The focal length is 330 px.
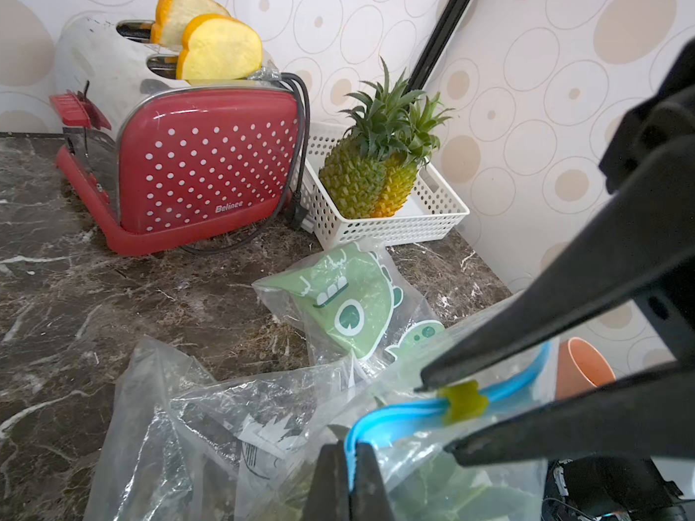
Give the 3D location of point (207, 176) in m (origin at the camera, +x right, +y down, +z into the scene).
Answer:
(-0.165, -0.092, 0.393)

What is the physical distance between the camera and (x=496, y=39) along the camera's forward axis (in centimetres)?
72.7

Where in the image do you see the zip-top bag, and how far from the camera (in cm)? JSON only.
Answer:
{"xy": [193, 438], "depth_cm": 31.3}

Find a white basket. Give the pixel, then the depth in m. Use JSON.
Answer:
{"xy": [388, 228], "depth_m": 0.582}

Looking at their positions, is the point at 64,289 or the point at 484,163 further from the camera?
the point at 484,163

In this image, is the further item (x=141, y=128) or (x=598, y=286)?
(x=141, y=128)

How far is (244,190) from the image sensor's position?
459mm

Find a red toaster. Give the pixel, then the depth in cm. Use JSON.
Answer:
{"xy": [203, 166], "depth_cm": 38.0}

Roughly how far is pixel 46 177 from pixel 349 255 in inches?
15.87

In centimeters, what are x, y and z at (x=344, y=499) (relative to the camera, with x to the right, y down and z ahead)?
(-0.1, 4.9, 7.1)

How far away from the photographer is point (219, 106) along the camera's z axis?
1.157ft

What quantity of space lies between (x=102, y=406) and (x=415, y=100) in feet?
1.68

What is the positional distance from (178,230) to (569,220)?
71.7 cm

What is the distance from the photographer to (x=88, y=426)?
0.29 metres

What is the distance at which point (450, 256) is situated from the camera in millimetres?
709

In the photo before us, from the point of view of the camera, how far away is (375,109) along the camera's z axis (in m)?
0.46

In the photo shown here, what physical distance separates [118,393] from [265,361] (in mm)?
147

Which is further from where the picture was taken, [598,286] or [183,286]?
[183,286]

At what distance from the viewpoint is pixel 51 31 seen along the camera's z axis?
0.43m

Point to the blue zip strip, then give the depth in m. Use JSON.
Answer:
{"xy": [388, 419], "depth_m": 0.102}

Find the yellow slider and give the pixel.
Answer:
(463, 402)

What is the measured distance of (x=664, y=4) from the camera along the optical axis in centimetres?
53.8
